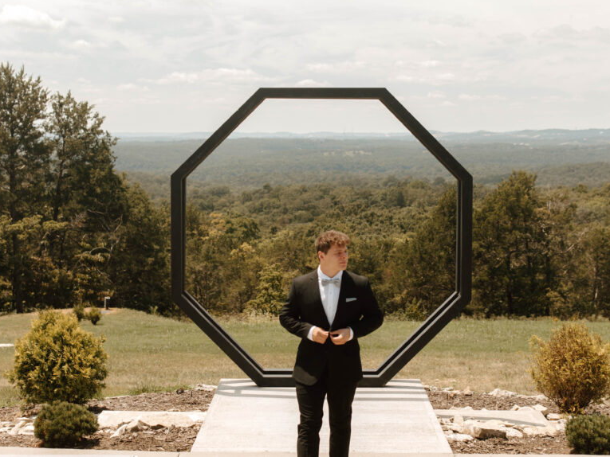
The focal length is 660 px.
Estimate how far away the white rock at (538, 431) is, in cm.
625.8
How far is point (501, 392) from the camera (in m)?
8.258
